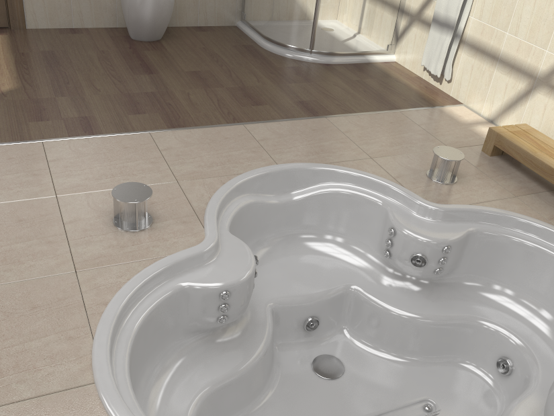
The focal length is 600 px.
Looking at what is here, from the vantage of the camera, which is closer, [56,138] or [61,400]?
[61,400]

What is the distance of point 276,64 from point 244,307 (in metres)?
2.22

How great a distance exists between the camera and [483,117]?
3618 mm

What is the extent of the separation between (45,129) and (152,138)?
0.51 meters

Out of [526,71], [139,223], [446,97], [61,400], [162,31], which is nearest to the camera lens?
[61,400]

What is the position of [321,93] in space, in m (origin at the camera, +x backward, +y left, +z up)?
(-3.66, -0.27, 0.70)

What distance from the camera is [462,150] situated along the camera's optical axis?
10.5ft

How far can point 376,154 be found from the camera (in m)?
3.03

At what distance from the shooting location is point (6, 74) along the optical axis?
3.37m

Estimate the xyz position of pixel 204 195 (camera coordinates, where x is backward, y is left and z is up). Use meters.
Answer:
(-2.52, 0.31, 0.05)

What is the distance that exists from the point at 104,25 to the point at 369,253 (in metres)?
2.66

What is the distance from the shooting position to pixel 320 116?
336 cm

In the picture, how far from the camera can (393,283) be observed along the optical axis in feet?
9.04

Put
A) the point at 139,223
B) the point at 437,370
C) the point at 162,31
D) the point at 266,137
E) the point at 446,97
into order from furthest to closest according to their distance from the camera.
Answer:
the point at 162,31, the point at 446,97, the point at 266,137, the point at 437,370, the point at 139,223

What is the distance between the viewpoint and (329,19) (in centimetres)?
403

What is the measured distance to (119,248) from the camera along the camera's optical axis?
7.07 ft

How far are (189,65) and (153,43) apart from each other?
1.52 ft

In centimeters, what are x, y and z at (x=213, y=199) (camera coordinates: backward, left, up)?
(-247, 26, 4)

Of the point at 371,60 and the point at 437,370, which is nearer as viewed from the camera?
the point at 437,370

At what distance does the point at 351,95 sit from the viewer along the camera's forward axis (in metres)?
3.69

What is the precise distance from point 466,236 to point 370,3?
6.91 ft

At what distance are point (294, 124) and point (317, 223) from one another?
62 centimetres
